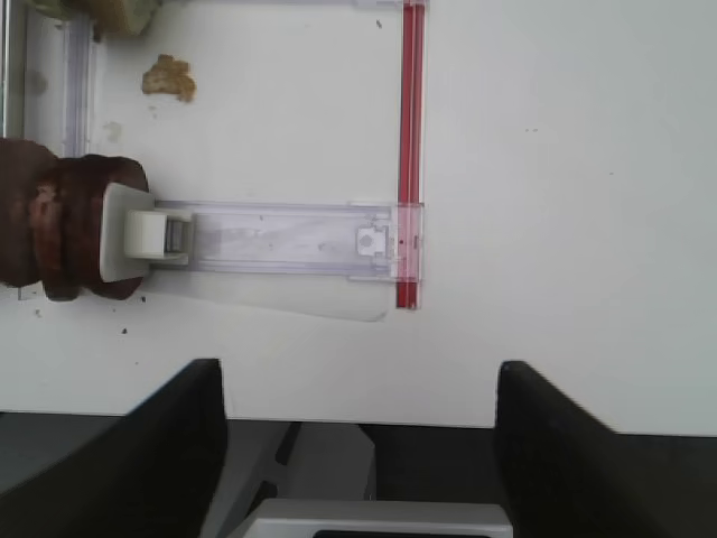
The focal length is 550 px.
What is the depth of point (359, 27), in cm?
26.8
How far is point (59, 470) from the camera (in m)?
0.076
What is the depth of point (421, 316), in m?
0.267
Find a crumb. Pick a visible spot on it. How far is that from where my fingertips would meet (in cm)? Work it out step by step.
Where the fingertips would meet: pixel (360, 403), depth ≈ 11.9 cm
Crumb: pixel (168, 77), depth ≈ 26.9 cm
Forward = object depth − fingertip depth = 26.9 − 11.9 = 15.0 cm
Right of the fingertips ≈ -9.4 cm
Down from the fingertips ≈ -11.8 cm
Total distance = √(forward² + right² + down²) = √(15.0² + (-9.4)² + (-11.8)²) = 21.3 cm
